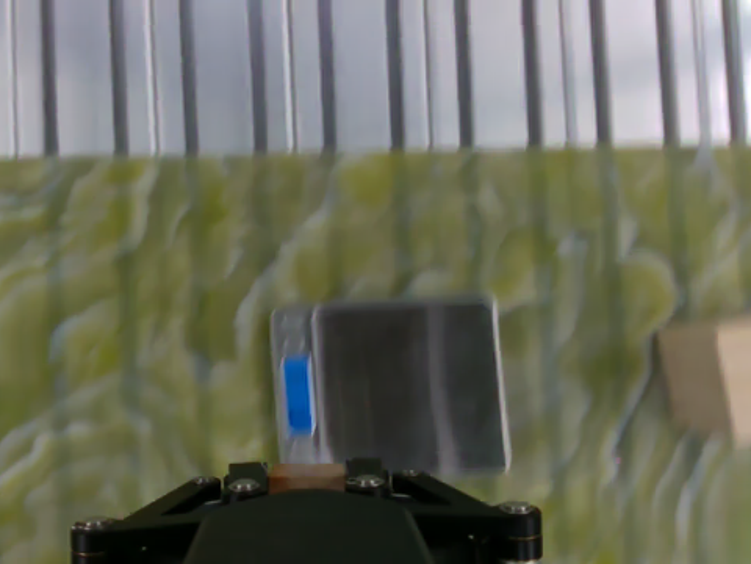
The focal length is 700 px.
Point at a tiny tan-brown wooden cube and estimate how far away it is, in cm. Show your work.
Position in the image: (734, 359)
Edge pixels: (730, 320), (744, 444)
Apparent size = sqrt((744 - 730)^2 + (444 - 320)^2) = 125 px
True size: about 6.2 cm
Depth = focal length * true size / apparent size = 700 * 6.2 / 125 = 34.7 cm
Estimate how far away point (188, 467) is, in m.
0.40
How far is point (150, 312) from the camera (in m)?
0.41
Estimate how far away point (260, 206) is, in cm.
40.9
